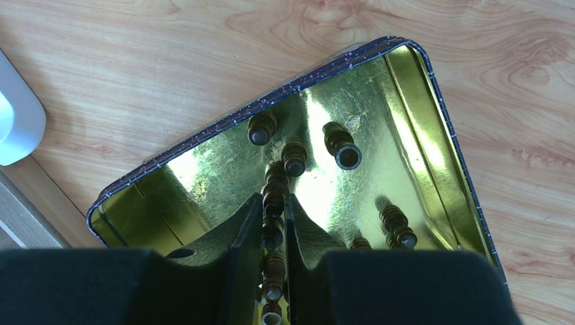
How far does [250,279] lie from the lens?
0.315ft

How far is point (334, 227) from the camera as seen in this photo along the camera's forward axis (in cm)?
19.4

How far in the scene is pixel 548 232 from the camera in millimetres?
206

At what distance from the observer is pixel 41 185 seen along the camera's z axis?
179mm

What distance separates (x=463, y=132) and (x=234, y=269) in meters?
0.17

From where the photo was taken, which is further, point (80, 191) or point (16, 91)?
point (80, 191)

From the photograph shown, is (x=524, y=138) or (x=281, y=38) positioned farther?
(x=524, y=138)

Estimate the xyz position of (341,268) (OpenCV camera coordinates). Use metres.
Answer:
(0.006, 0.012, 0.032)

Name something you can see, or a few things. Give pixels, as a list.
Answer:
- tin (413, 122)

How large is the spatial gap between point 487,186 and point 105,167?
0.825 feet

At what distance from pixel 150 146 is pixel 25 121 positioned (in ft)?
0.21

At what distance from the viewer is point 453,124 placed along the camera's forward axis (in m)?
0.18

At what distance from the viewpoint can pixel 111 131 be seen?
17.8 centimetres

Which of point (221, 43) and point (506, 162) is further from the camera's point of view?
point (506, 162)

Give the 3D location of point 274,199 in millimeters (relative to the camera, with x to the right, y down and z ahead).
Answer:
(-5, 20, 150)

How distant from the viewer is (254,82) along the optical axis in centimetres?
16.9

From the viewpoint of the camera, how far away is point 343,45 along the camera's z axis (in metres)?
0.16

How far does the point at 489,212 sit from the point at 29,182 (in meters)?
0.30
